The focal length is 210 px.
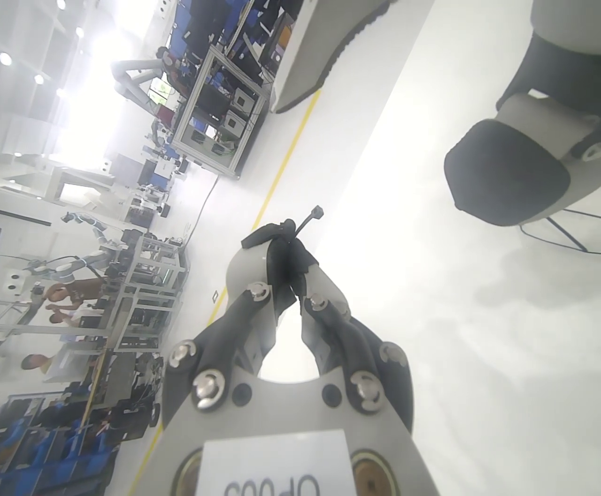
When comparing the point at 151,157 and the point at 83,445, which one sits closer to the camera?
the point at 83,445

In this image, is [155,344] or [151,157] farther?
[151,157]

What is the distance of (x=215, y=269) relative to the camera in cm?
276.9

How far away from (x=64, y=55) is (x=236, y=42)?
4454mm

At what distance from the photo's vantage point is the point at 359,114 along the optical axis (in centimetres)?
152.6

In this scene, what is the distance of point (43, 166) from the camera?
477.8 cm

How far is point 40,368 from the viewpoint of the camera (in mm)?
3033

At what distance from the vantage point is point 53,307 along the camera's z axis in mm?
3334

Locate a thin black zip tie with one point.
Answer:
(307, 220)

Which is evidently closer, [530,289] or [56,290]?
[530,289]

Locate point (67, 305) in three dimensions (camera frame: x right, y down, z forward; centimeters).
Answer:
(-365.3, 97.8, 345.6)

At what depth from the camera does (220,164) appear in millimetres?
2946

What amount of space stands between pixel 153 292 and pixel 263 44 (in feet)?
13.00

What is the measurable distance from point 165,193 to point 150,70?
11.403ft

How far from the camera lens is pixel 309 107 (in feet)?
7.08

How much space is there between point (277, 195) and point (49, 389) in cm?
519.1

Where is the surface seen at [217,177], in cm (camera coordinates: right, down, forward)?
(-135.1, -130.5, 395.6)

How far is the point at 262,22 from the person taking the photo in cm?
262.6
